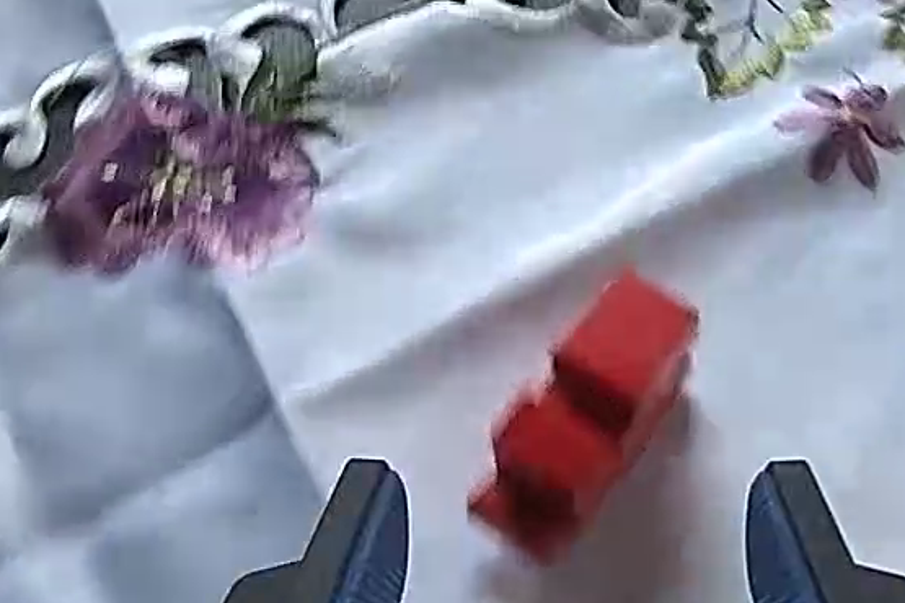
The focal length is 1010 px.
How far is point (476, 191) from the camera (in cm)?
20.2
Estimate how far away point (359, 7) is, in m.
0.230
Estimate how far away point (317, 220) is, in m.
0.195
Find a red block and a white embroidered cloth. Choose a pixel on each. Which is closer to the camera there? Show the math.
Red block: at (600, 400), depth ≈ 14.8 cm
White embroidered cloth: at (108, 385), depth ≈ 17.1 cm
Comparison: 14.8 < 17.1
Answer: red block
